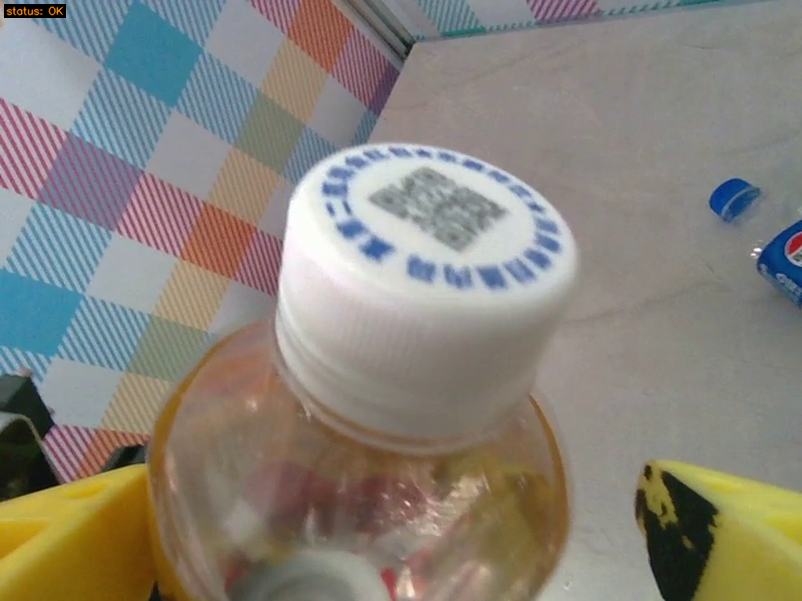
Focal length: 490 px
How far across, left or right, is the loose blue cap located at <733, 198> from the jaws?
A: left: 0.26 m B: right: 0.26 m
B
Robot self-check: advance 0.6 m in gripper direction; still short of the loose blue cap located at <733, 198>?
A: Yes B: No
B
